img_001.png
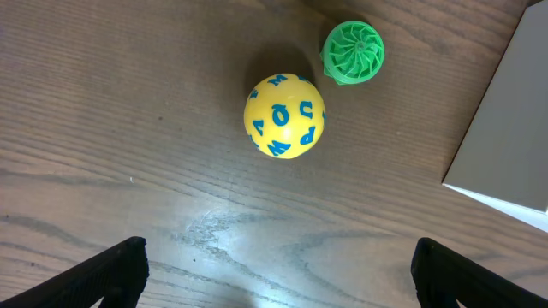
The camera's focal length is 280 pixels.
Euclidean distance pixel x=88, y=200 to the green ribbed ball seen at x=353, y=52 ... 26.7 cm
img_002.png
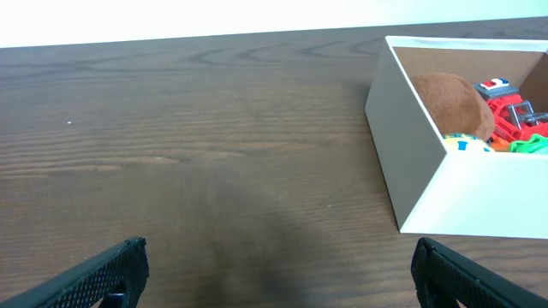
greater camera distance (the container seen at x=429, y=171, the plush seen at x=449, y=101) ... the plush
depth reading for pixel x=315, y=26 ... 58.5 cm
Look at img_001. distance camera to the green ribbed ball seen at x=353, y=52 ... 22.6 cm
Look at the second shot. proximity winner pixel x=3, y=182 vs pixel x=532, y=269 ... pixel x=532, y=269
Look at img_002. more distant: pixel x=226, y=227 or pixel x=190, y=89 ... pixel x=190, y=89
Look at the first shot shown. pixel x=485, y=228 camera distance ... 27.9 cm
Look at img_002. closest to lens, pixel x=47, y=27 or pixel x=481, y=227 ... pixel x=481, y=227
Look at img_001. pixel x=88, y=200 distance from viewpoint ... 25.2 cm
